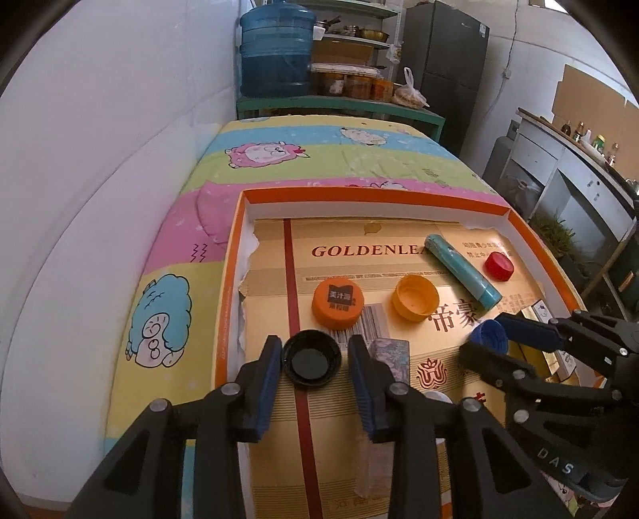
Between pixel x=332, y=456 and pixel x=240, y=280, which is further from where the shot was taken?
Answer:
pixel x=240, y=280
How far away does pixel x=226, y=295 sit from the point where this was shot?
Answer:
124 mm
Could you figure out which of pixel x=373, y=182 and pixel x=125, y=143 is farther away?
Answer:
pixel x=373, y=182
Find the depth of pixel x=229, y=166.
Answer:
293 mm
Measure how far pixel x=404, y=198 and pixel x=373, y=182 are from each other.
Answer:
81 mm
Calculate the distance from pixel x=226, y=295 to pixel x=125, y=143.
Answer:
167 mm
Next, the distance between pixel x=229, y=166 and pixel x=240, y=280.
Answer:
217 mm
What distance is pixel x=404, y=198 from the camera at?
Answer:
207 mm
